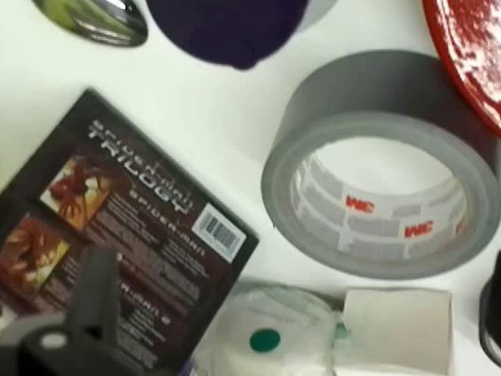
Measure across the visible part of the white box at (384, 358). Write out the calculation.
Real size: about 6.1 cm
Edge pixels: (334, 359), (451, 358)
Apparent size = sqrt((451 - 334)^2 + (359 - 358)^2) = 117 px
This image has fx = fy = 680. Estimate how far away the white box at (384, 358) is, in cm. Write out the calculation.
Depth = focal length * real size / apparent size = 680 * 6.1 / 117 = 35.5 cm
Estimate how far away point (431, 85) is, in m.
0.29
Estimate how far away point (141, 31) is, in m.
0.34
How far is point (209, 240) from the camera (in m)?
0.40
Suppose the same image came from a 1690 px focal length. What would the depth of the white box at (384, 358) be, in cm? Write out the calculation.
Depth = focal length * real size / apparent size = 1690 * 6.1 / 117 = 88.1 cm
